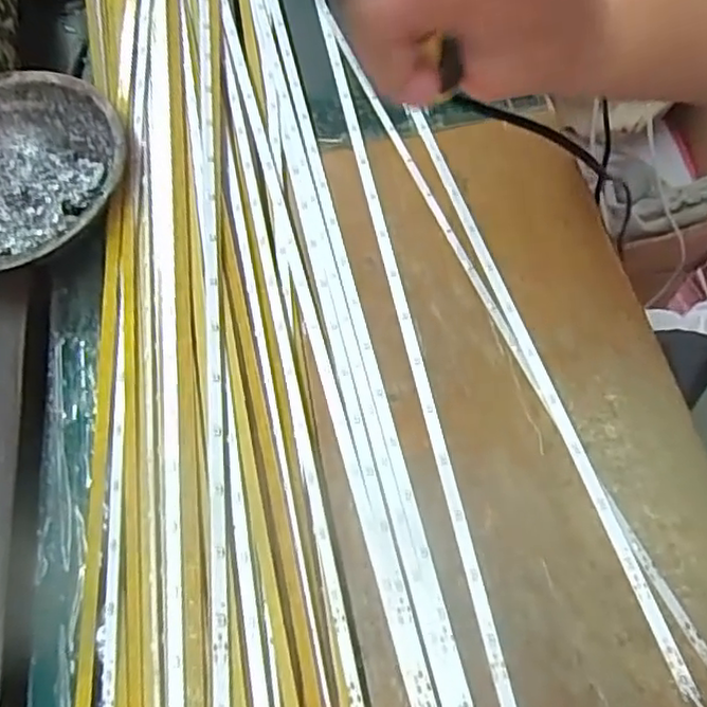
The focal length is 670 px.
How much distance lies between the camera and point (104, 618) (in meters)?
0.273

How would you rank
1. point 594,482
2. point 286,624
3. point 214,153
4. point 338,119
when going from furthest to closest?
point 338,119
point 214,153
point 594,482
point 286,624

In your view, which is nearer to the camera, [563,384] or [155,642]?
[155,642]

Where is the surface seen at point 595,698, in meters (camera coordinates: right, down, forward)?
(0.093, 0.133, 0.255)

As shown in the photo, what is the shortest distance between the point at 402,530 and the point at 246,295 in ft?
0.441

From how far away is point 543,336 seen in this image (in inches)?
12.86

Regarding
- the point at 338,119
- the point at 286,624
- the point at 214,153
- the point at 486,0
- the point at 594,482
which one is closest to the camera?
the point at 486,0

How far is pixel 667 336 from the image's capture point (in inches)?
17.74

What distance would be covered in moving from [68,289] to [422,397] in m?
0.194

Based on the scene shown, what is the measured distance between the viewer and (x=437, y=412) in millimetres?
312

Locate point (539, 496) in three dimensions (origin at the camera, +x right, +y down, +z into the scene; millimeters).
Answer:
(81, 63, 290)

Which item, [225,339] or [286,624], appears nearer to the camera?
[286,624]

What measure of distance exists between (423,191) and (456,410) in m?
0.124

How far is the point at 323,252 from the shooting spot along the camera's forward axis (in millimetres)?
350

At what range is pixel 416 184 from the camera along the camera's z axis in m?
0.365

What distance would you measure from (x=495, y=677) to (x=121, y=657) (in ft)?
0.485

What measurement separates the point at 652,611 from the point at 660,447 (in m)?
0.071

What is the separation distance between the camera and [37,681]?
27.0cm

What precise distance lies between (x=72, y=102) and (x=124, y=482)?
0.216 meters

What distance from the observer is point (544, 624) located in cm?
26.8

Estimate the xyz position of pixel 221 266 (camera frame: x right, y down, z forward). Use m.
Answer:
(-0.065, -0.043, 0.329)

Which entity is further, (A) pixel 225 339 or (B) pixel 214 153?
(B) pixel 214 153

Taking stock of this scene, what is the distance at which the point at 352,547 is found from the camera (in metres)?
0.286
